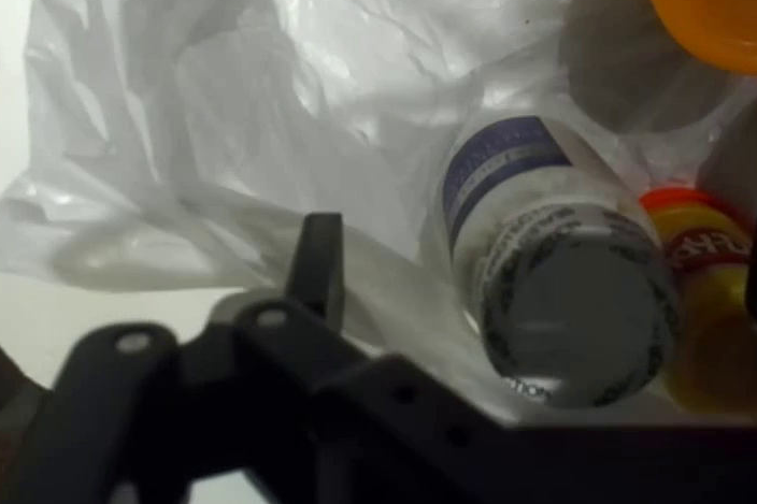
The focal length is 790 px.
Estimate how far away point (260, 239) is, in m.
0.17
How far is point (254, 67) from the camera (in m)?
0.22
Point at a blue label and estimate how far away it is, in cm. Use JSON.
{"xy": [514, 147], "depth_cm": 18.5}
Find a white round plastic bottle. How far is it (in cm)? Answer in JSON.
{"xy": [557, 262], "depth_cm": 14.8}
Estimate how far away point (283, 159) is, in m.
0.22
